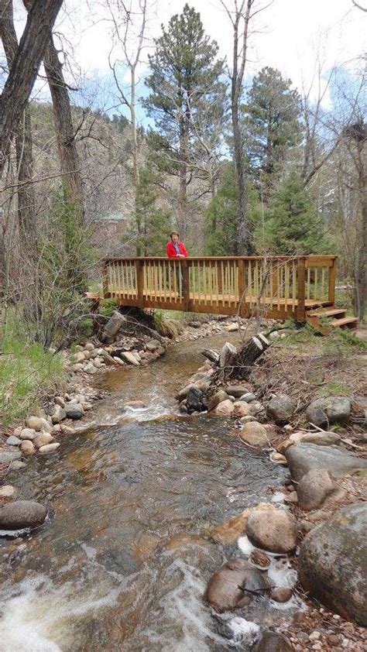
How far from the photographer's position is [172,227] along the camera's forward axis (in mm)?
14344

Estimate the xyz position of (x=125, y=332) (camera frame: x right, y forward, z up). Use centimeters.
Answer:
(-128, 890, -14)

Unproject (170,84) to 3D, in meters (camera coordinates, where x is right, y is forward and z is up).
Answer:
(-0.53, 16.75, 9.96)

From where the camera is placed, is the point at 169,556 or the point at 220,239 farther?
the point at 220,239

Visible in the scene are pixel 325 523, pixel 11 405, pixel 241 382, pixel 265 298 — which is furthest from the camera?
pixel 265 298

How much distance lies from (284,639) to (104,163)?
1481 centimetres

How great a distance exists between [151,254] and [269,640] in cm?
1280

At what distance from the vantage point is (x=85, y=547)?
105 inches

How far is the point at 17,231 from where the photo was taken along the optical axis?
252 inches

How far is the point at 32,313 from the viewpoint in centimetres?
581

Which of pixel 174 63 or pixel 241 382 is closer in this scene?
pixel 241 382

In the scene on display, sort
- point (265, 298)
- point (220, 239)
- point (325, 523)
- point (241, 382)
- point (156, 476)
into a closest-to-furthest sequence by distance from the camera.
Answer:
point (325, 523), point (156, 476), point (241, 382), point (265, 298), point (220, 239)

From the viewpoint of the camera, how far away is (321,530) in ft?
7.16

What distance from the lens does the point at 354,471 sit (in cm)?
288

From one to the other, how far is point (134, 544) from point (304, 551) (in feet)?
3.69

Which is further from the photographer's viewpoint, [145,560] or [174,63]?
[174,63]

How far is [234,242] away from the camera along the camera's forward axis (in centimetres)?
1383

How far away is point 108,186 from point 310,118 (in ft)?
28.2

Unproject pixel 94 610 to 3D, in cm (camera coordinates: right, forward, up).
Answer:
(-48, 218, -153)

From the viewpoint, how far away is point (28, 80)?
314cm

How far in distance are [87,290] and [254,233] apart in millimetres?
6031

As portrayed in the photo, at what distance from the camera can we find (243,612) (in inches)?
82.0

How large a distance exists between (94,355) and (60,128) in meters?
4.88
